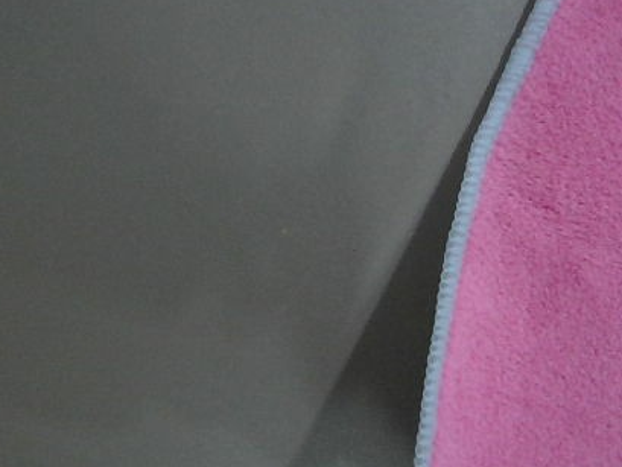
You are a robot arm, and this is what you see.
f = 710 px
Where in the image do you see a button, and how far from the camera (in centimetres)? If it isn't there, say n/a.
n/a
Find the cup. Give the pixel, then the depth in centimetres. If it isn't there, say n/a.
n/a
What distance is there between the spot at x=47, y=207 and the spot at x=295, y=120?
~6.7 cm.
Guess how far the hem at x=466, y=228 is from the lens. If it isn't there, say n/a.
~20.1 cm.
